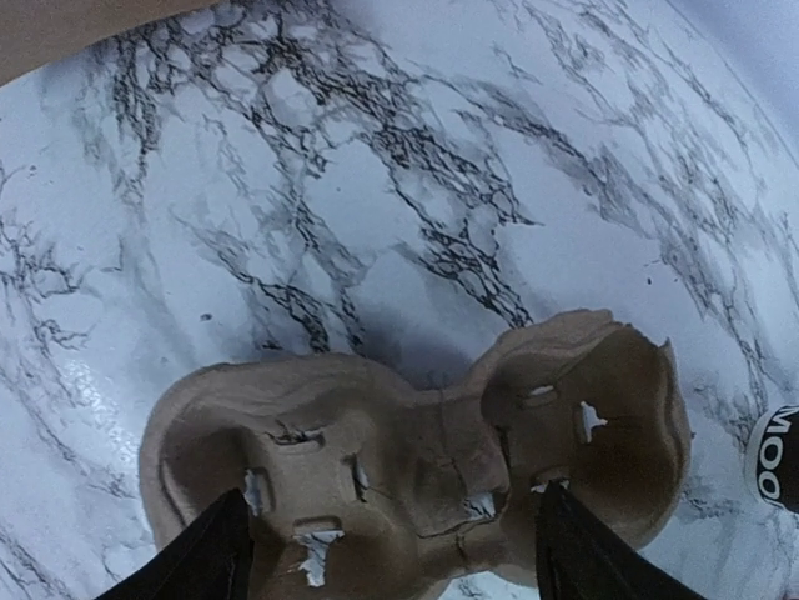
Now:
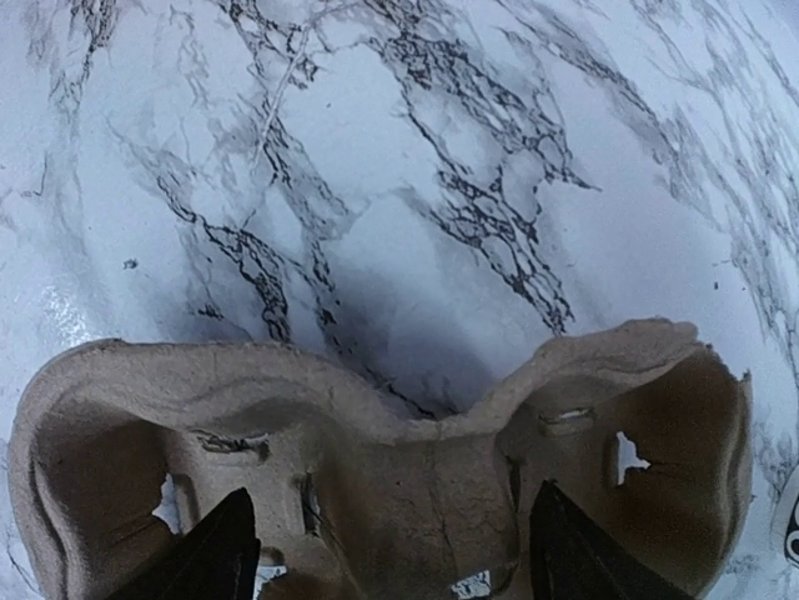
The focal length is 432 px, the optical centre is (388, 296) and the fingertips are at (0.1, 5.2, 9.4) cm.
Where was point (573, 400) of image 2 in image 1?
[534, 376]
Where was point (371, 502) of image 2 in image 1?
[404, 448]
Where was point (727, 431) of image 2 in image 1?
[657, 386]
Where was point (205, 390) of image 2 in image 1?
[292, 388]
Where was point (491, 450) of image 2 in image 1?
[480, 412]
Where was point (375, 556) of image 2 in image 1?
[411, 484]
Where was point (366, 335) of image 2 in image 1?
[385, 349]
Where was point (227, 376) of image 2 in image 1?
[306, 377]
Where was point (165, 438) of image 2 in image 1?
[245, 440]
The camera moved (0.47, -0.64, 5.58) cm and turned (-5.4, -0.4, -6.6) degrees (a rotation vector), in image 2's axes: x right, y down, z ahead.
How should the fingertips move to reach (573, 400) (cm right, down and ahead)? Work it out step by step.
Same point in image 1: (534, 376)
Lens distortion: large, but it has little effect on this depth
Corrected for the turn = (534, 376) rotated by (5.4, 0.4, 6.6) degrees = (527, 351)
Disparity in y = 351 - 400 = -49 px
Pixels from centre = 351 - 296 = 55 px
Depth = (focal length × move down - pixels from centre × move ahead) / disparity = (432 × (-0.64) - 55 × 5.58) / (-49) = (-276.48 - 306.9) / (-49) = -583.38 / (-49) = 11.9 cm
Right of the camera ≈ 5.5 cm
Down from the camera ≈ 3.1 cm
Offset = (right, down, depth) - fingertips = (5.5, 3.1, 11.9) - (0.1, 5.2, 9.4) = (5.4, -2.1, 2.5) cm
Between the fingers? no
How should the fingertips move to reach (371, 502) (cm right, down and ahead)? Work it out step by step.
Same point in image 1: (404, 448)
Lens distortion: too large to triangulate
Estimated depth ≈ 8.4 cm
Right of the camera ≈ -0.4 cm
Down from the camera ≈ 4.4 cm
Offset = (right, down, depth) - fingertips = (-0.4, 4.4, 8.4) - (0.1, 5.2, 9.4) = (-0.5, -0.8, -1.0) cm
Between the fingers? maybe
